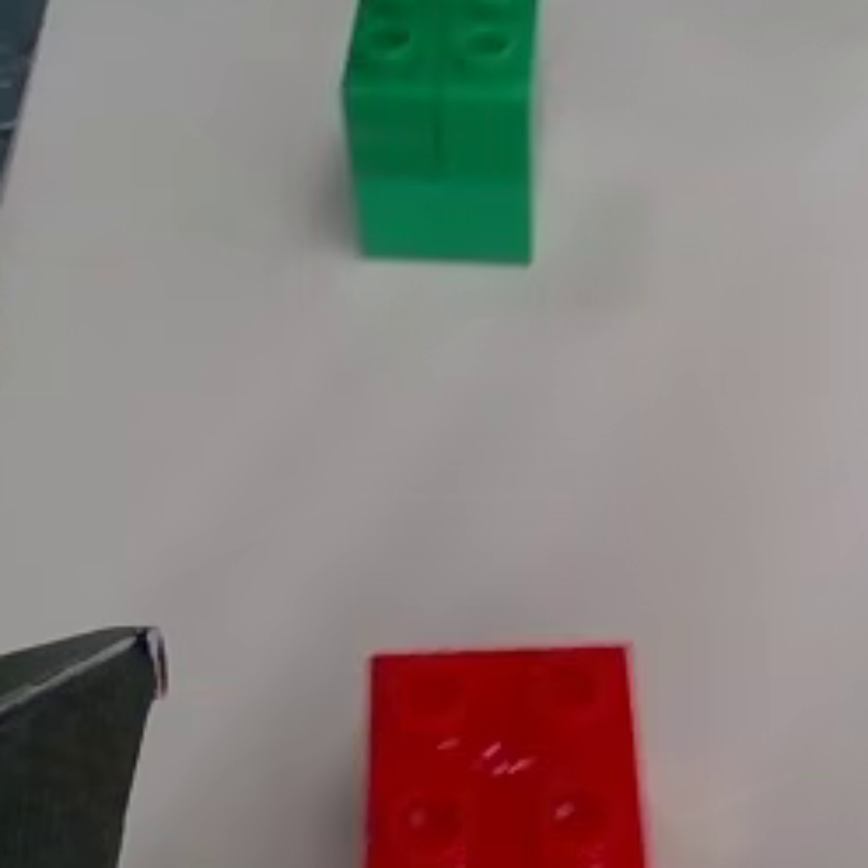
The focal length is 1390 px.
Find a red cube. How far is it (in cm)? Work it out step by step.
Pixel: (502, 754)
Opposite edges: (370, 828), (643, 820)
Span in pixels = sqrt((643 - 370)**2 + (828 - 820)**2) = 273 px
Actual span ~ 2.9 cm
Depth = focal length * actual span / span in pixels = 1390 * 2.9 / 273 = 14.8 cm
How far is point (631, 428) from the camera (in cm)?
22.4
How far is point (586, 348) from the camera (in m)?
0.23
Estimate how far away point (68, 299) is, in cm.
23.8
